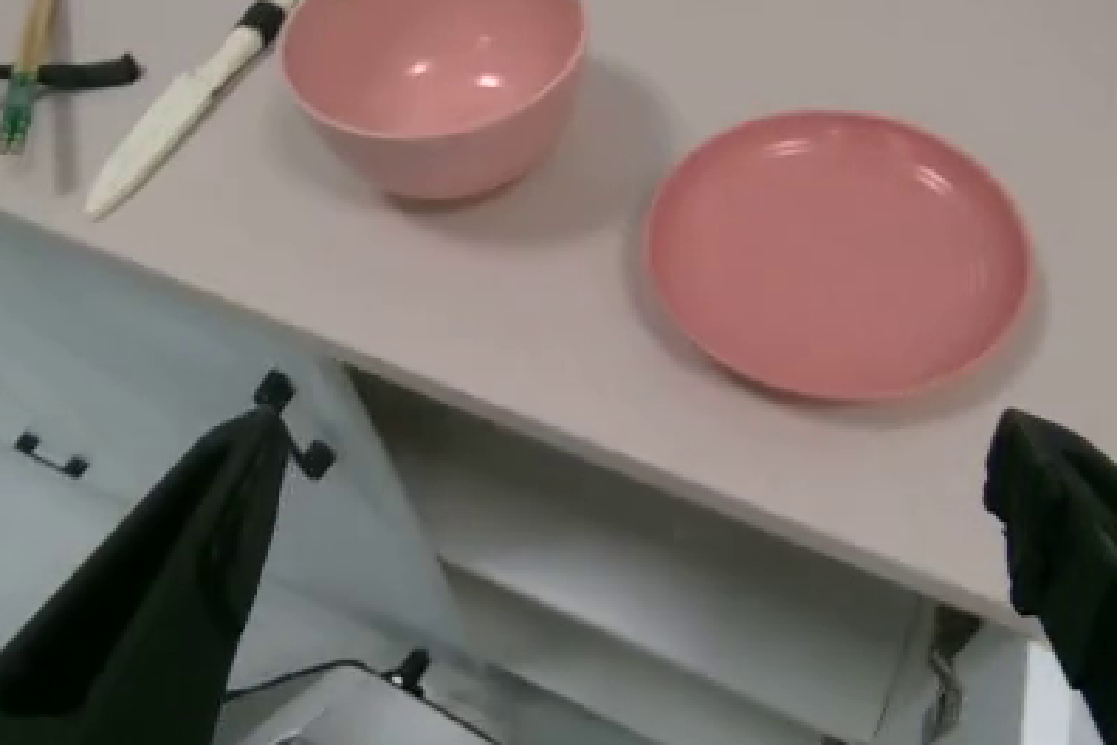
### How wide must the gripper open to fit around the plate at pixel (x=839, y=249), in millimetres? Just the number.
166

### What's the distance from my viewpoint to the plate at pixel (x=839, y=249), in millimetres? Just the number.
423

